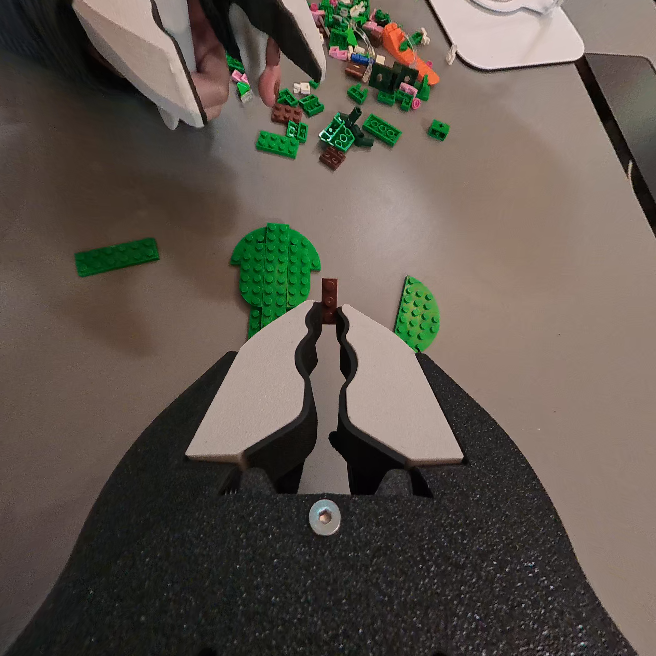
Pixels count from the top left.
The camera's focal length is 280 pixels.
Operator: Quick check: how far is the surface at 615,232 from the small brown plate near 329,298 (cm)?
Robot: ~29.9 centimeters
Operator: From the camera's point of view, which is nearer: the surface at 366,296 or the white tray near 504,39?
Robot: It looks like the surface at 366,296 is nearer.
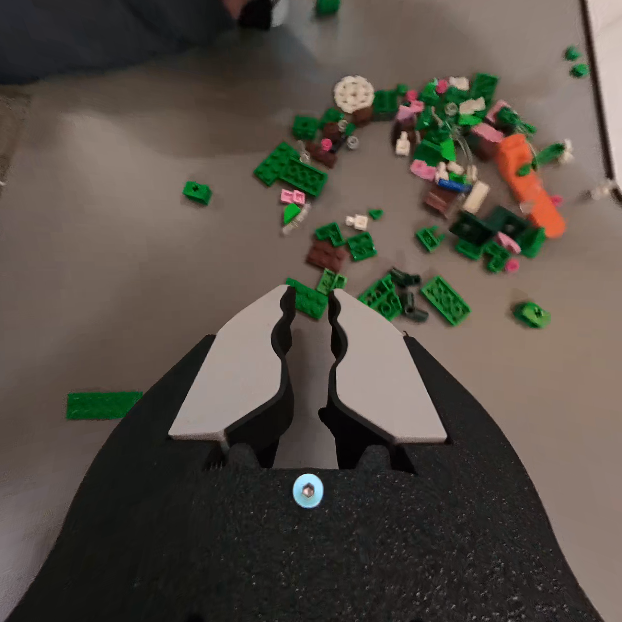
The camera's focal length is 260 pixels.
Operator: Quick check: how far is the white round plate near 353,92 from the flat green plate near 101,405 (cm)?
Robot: ~28.0 centimeters
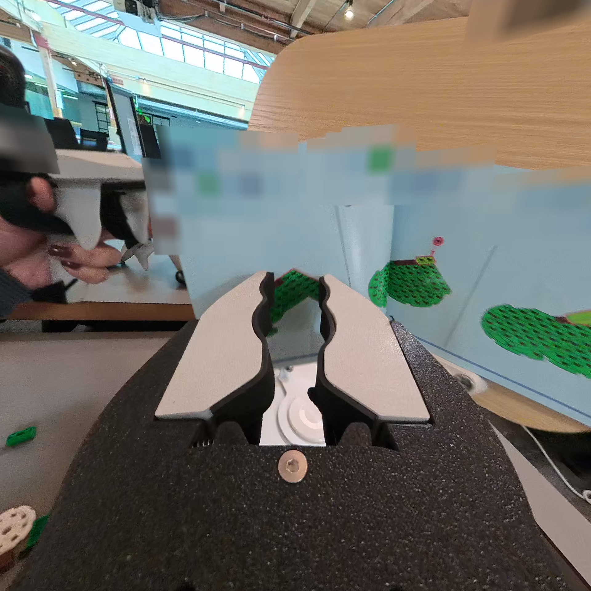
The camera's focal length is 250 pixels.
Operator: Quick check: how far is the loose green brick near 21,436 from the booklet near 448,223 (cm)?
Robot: ~39.5 centimeters
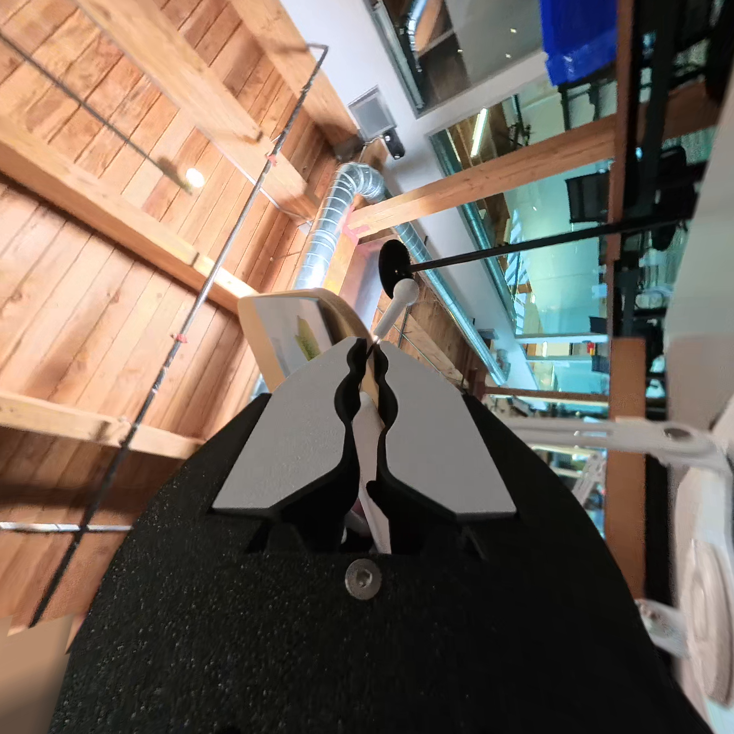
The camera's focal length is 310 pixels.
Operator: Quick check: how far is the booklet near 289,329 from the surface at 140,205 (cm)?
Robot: ~279.7 centimeters
